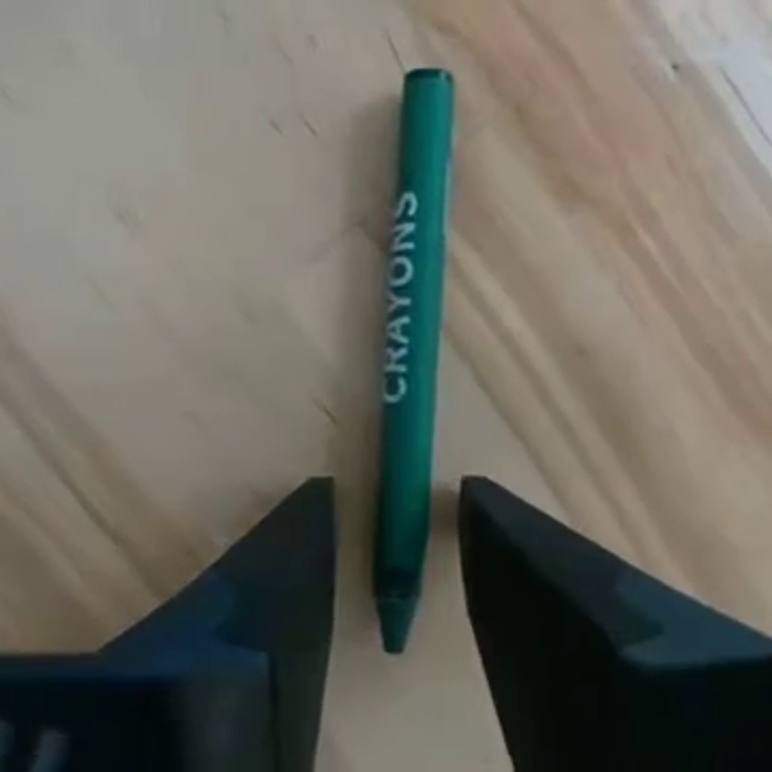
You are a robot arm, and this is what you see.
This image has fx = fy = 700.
the green crayon longest dimension: 8 centimetres
camera-to-green crayon distance: 10 centimetres
